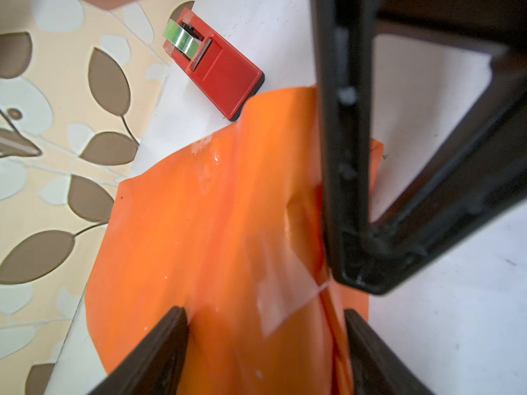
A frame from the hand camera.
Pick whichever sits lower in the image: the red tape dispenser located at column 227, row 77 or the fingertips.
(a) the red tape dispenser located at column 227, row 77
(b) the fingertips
(b) the fingertips

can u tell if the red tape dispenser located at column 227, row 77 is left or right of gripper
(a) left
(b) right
(a) left

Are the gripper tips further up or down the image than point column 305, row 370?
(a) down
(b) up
(b) up

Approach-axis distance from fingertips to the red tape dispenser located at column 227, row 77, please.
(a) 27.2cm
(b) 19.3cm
(b) 19.3cm

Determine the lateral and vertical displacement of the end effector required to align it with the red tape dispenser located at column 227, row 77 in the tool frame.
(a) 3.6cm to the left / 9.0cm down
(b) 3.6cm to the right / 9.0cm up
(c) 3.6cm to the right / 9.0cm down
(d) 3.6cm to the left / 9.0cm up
(d) 3.6cm to the left / 9.0cm up

